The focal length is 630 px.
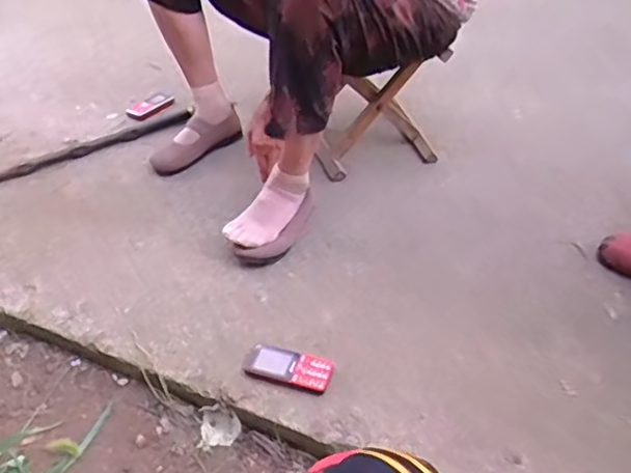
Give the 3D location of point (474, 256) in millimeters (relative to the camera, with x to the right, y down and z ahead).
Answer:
(262, 33, 1042)

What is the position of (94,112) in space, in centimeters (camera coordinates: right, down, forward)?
(-56.1, -31.6, 161.5)

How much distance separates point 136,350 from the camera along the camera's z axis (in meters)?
0.982

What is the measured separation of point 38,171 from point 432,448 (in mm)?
1021

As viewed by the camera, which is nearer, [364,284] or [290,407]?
[290,407]

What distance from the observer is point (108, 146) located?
1477 millimetres

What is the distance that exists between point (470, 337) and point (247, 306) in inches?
14.24

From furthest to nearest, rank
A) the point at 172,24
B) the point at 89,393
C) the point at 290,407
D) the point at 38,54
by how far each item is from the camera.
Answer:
the point at 38,54
the point at 172,24
the point at 89,393
the point at 290,407

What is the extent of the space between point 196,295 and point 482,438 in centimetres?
50.8

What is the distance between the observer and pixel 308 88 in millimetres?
967

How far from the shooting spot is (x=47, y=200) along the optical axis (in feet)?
4.234

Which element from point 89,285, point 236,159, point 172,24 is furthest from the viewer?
point 236,159

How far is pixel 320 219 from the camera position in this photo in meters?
1.225

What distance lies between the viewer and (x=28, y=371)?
1.023 m

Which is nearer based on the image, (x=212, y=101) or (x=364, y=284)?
(x=364, y=284)

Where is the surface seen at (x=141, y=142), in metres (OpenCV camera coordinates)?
(-0.404, -0.218, 1.476)

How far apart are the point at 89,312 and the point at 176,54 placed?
0.590 meters

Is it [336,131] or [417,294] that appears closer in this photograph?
[417,294]

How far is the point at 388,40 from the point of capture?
1.102 meters

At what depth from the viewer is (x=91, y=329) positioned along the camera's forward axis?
103.0 cm

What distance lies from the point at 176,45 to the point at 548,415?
998mm

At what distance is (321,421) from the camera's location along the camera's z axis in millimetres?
883

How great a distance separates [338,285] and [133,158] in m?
0.608
